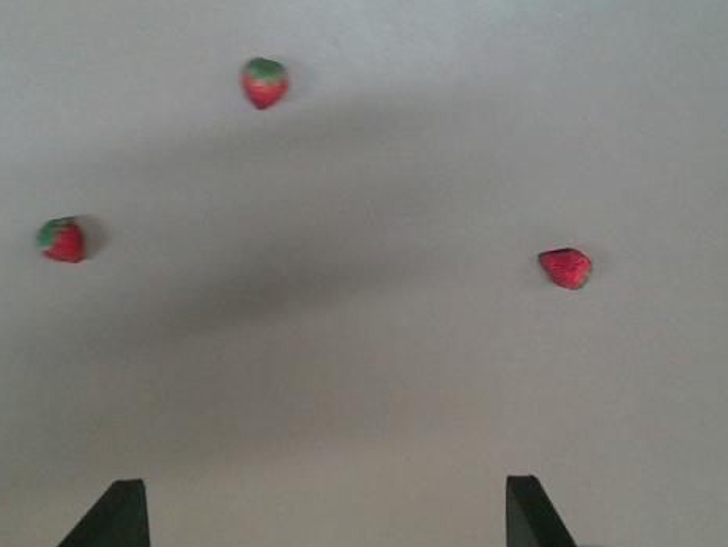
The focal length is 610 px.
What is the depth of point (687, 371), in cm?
53.2
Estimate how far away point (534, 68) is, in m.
0.44
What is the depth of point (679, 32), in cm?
43.3
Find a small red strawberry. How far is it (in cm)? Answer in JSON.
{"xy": [263, 78], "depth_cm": 42.4}
